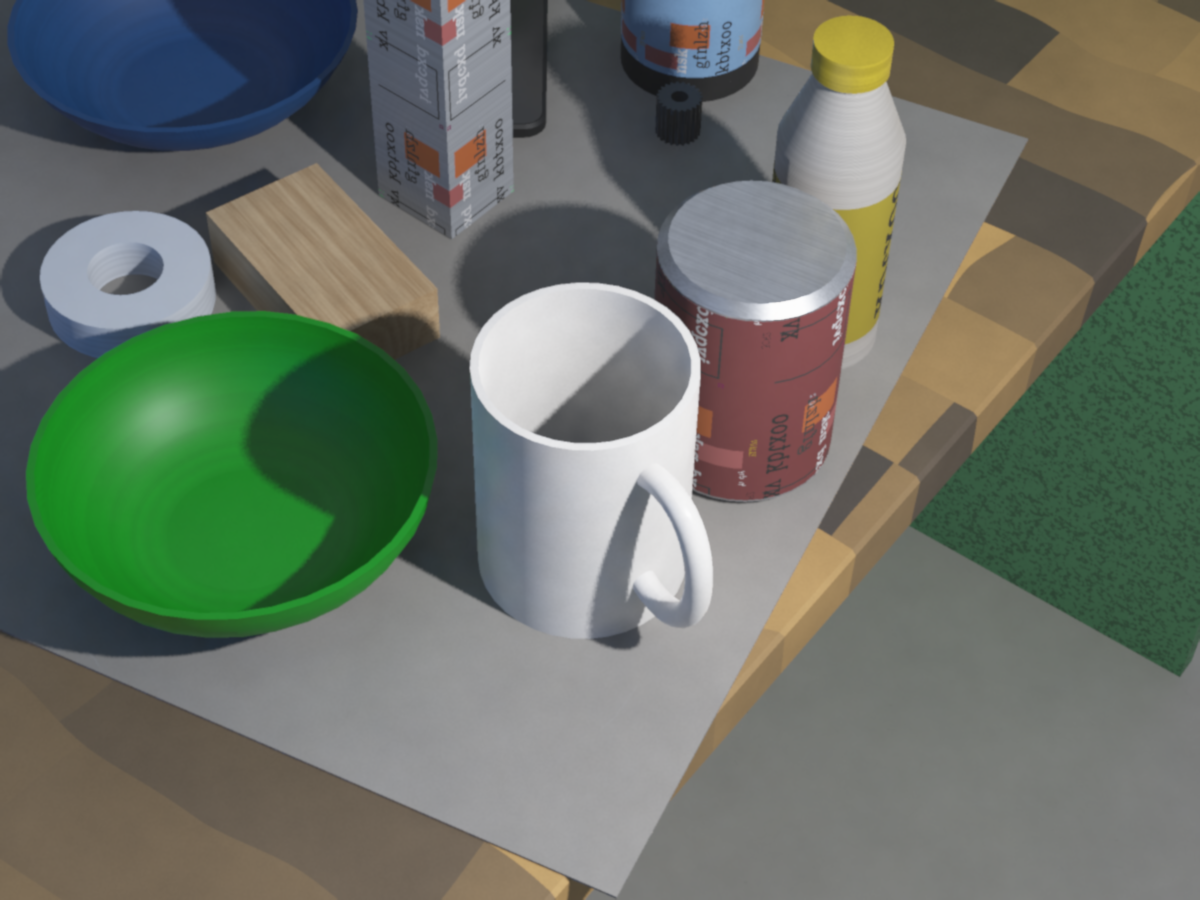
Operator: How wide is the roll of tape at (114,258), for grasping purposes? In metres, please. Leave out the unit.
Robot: 0.072
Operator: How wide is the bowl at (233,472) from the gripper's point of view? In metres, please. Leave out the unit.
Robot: 0.151
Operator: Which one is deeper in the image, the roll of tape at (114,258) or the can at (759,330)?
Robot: roll of tape
